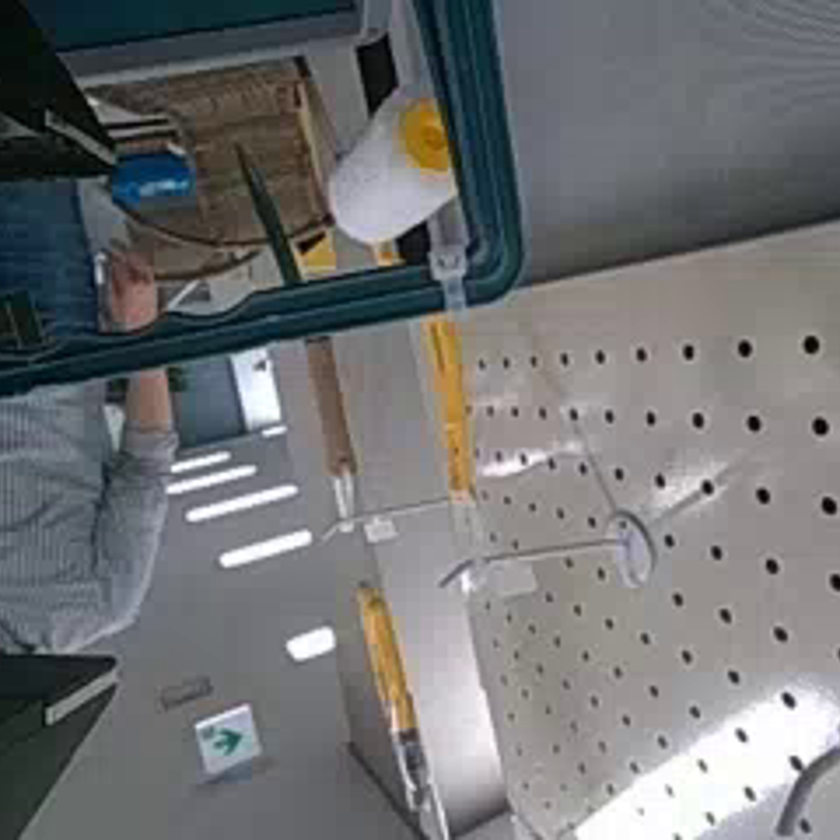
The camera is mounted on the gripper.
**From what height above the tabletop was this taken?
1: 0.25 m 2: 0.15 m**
1: 0.25 m

